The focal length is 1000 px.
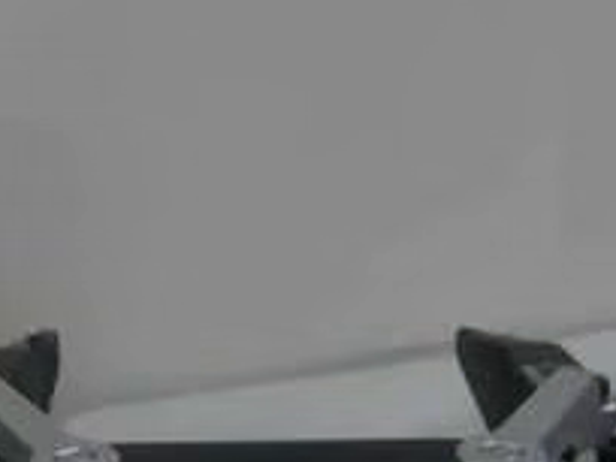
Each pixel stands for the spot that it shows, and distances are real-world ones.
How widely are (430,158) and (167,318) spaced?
0.23m

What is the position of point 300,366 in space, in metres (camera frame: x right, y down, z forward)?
(-0.008, 0.100, 0.763)

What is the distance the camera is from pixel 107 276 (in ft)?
2.48

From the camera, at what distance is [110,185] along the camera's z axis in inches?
28.95

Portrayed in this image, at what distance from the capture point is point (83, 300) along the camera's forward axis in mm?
762

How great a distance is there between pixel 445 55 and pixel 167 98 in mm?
200

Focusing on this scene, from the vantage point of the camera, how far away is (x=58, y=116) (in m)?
0.72

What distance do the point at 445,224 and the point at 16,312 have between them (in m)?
0.34

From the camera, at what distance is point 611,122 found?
2.307 ft

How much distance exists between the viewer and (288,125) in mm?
715

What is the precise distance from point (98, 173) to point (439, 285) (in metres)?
0.26

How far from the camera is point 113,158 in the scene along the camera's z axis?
0.73 metres

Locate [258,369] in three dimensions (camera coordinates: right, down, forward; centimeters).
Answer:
(-4.0, 10.3, 76.6)

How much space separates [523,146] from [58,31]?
34.3 centimetres

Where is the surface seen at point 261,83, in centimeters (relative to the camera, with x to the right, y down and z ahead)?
(-3.5, -10.7, 70.7)

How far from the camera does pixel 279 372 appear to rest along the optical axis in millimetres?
765

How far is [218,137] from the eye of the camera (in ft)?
2.36
